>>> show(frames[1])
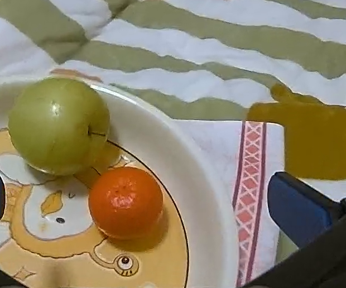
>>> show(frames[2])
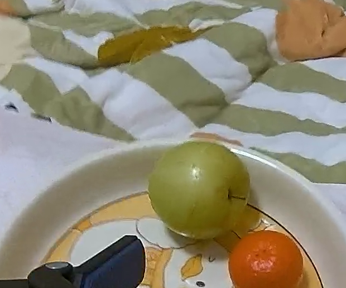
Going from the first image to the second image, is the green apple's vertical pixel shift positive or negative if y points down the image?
positive

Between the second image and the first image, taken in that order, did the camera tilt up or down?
down

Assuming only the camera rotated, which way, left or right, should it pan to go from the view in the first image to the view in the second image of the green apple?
left

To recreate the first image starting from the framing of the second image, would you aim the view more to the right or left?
right

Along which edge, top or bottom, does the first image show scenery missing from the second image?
bottom

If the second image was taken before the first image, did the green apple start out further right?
yes

